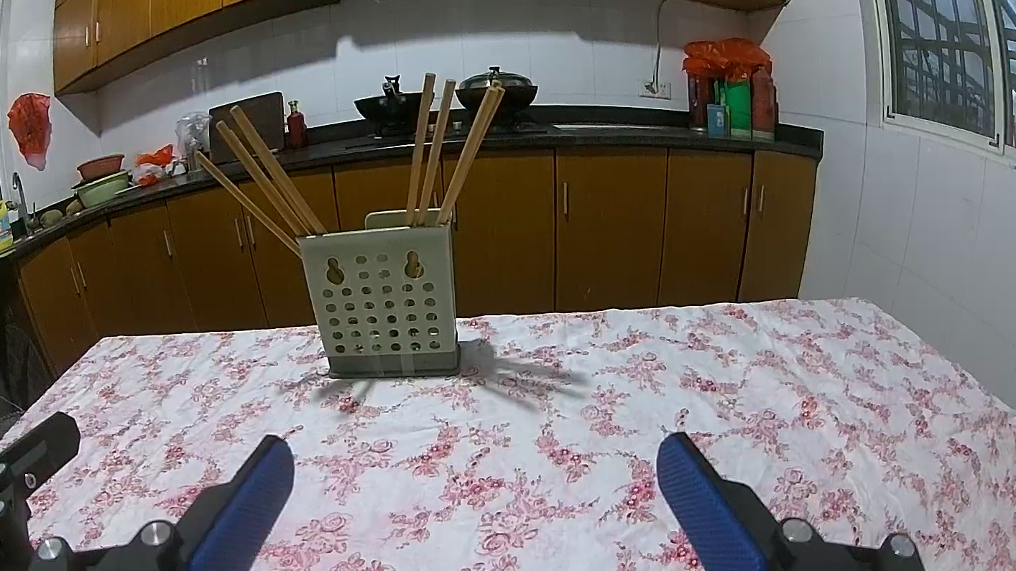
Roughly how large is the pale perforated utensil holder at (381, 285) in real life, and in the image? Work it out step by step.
Physical span: about 15.7 cm
Opposite edges: (373, 213), (384, 376)
Span in pixels = sqrt((384 - 373)^2 + (376 - 213)^2) = 163 px
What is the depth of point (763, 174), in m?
1.406
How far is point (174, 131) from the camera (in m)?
1.797
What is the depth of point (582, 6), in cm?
162.1
